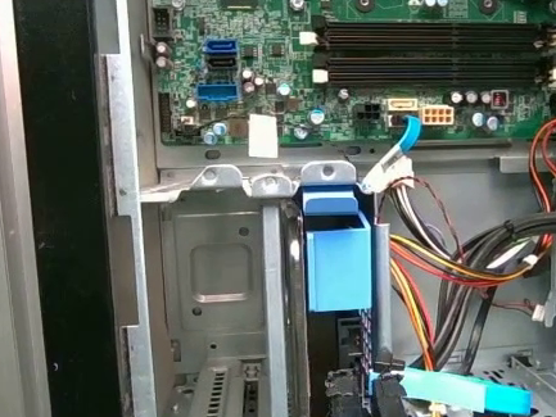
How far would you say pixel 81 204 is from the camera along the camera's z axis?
144 millimetres

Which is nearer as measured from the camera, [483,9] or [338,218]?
[338,218]

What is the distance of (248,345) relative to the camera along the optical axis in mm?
330

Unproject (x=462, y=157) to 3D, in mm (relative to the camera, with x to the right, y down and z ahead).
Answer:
(120, -33, 321)

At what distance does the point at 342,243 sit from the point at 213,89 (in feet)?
0.545

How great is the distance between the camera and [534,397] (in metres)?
0.291

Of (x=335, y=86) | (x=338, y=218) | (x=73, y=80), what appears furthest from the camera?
(x=335, y=86)

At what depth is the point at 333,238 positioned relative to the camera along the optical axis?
16.5 cm

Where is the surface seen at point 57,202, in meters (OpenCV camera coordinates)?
(-0.060, -0.002, 0.143)

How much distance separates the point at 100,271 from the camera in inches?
5.74

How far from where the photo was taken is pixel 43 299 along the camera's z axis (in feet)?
0.478

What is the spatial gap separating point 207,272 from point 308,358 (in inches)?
6.46

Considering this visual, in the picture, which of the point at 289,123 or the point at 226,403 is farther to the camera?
the point at 289,123

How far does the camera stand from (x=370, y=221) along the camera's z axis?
171 millimetres

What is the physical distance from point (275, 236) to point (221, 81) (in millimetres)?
158

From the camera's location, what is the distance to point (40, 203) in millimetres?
143

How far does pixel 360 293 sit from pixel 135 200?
0.076 metres
